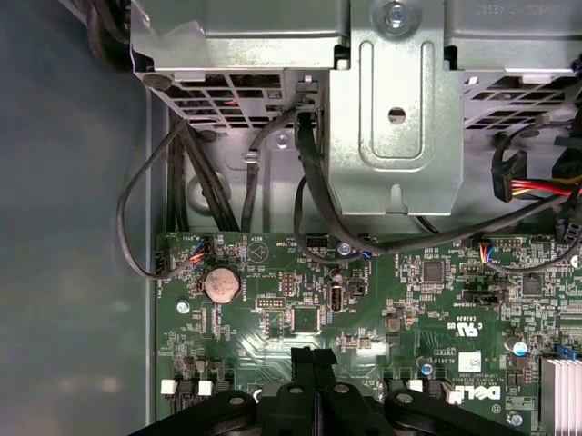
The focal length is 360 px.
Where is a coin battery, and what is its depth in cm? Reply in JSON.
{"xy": [220, 284], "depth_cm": 20.5}
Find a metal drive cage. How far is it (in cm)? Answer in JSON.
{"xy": [391, 119], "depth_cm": 12.9}
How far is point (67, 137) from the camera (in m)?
0.136
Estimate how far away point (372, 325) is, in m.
0.210
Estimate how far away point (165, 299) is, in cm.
21.2
